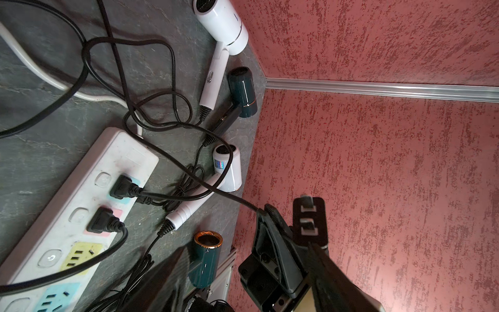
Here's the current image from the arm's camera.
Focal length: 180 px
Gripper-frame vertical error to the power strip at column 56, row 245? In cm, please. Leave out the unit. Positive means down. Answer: 7.5
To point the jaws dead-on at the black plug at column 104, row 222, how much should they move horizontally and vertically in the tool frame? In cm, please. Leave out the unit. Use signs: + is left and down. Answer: [16.9, 7.2]
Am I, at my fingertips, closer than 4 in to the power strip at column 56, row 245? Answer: nope
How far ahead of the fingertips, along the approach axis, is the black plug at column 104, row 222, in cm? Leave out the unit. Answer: 8.8
